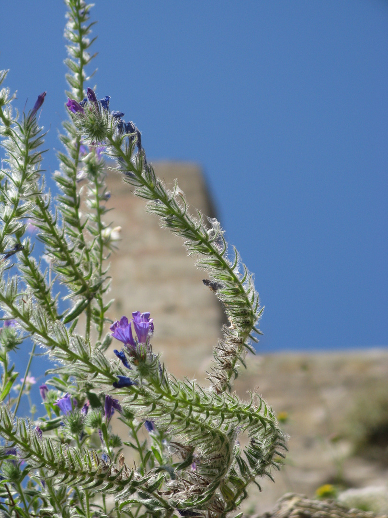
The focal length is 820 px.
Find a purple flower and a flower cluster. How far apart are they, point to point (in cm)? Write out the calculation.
Purple flower: at (123, 331), depth: about 46.1 cm
Flower cluster: at (105, 109), depth: about 48.1 cm
Gap across the image: about 12.9 cm
Depth gap = 48.1 - 46.1 = 2.0 cm
Distance = sqrt(gap across the image^2 + depth gap^2) = sqrt(12.9^2 + 2.0^2) = 13.1 cm
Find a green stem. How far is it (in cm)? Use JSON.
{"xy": [25, 379], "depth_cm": 54.7}
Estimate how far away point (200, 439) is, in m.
0.467
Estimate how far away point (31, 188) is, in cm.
50.5
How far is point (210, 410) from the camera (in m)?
0.465
